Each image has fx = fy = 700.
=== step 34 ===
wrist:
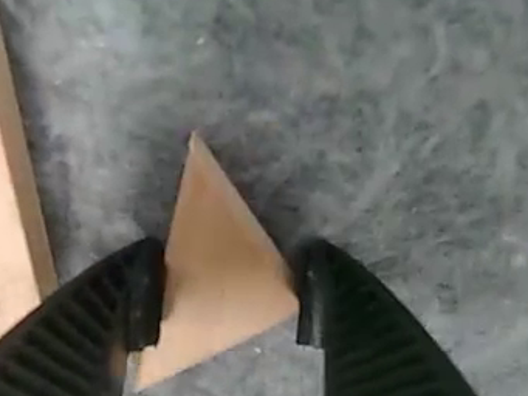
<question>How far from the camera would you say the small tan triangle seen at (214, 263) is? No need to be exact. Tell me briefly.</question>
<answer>Roughly 12 cm from the viewpoint.</answer>
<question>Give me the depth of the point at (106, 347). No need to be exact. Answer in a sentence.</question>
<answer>It's roughly 10 cm from the lens.</answer>
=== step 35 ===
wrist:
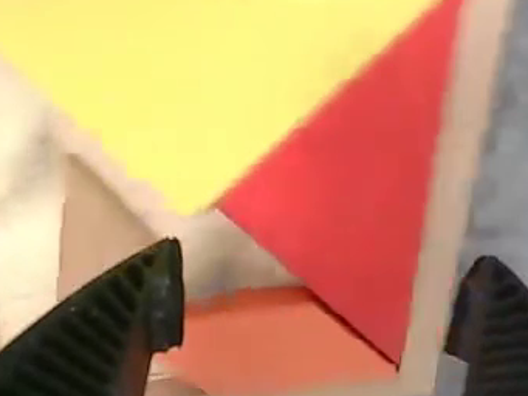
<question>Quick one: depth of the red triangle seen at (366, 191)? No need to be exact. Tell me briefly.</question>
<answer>Close to 16 cm.</answer>
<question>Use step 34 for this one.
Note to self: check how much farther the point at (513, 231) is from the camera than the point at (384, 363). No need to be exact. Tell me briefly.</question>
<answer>Estimated 2 cm.</answer>
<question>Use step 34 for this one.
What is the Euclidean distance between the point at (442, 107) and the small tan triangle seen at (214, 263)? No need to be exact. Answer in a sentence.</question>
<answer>It's about 4 cm.</answer>
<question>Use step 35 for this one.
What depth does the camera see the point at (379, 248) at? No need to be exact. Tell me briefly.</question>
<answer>Roughly 17 cm.</answer>
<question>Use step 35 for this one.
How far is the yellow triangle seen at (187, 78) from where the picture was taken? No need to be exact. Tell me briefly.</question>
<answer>Looks like 14 cm.</answer>
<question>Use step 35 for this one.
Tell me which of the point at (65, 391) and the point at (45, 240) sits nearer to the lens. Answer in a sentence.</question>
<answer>It looks like the point at (65, 391) is nearer.</answer>
